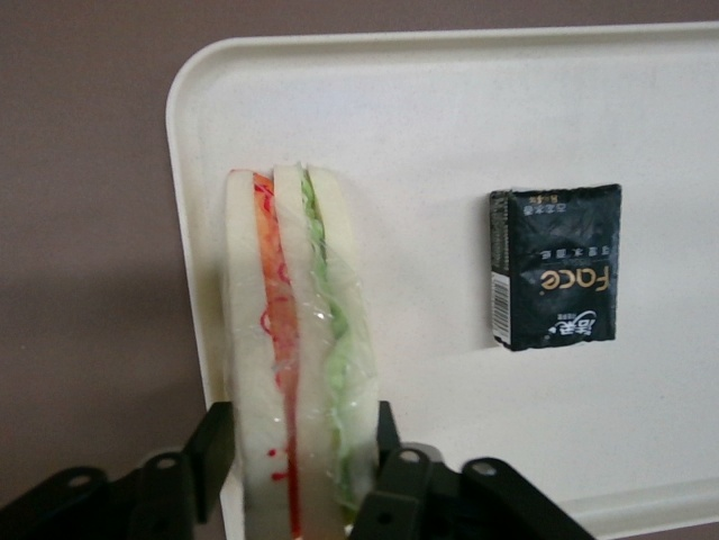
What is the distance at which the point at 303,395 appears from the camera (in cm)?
13.0

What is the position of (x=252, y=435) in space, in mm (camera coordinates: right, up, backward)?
(-32, -46, -126)

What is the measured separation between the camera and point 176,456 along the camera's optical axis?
4.55 inches

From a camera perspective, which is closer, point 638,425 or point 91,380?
point 91,380

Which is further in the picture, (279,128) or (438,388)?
(438,388)

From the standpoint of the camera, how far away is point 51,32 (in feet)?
0.600

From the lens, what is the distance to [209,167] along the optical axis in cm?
19.6

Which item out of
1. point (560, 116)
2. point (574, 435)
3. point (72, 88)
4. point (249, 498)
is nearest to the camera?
point (249, 498)

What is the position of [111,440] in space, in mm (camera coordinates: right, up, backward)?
(-122, -80, -210)

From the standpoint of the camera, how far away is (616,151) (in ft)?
0.713

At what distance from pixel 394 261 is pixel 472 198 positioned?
4.9 centimetres

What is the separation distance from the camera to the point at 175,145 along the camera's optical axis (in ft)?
0.608

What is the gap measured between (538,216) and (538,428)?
119 millimetres

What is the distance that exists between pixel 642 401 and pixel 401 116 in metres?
0.203

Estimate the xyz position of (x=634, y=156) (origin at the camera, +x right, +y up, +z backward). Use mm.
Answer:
(137, 60, -219)

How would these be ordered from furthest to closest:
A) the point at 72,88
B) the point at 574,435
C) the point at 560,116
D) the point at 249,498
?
the point at 574,435 > the point at 560,116 > the point at 72,88 > the point at 249,498

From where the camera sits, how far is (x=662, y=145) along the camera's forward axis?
22.0cm

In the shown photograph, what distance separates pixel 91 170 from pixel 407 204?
0.143 m

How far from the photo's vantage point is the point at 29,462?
0.208 metres

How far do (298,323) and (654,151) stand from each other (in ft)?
0.667

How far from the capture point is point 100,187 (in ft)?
0.636

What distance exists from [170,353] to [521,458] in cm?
19.2

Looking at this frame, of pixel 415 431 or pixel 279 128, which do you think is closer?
pixel 279 128
